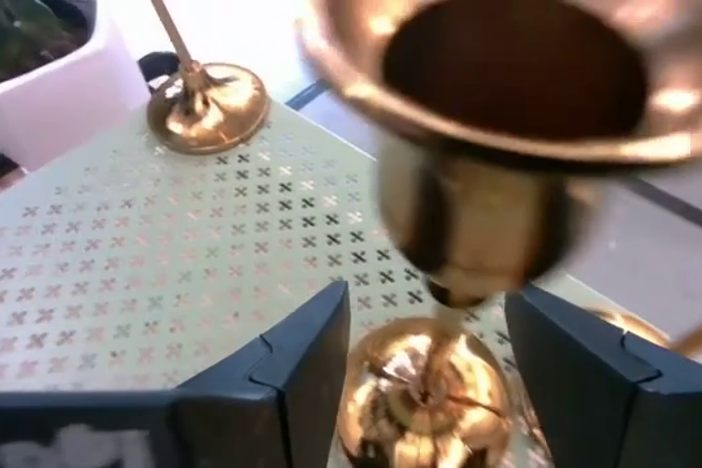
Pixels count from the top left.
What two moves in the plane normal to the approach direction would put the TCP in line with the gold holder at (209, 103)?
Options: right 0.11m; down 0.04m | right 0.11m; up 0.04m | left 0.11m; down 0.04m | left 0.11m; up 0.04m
left 0.11m; up 0.04m

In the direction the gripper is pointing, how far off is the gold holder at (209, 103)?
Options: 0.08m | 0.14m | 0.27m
0.14m

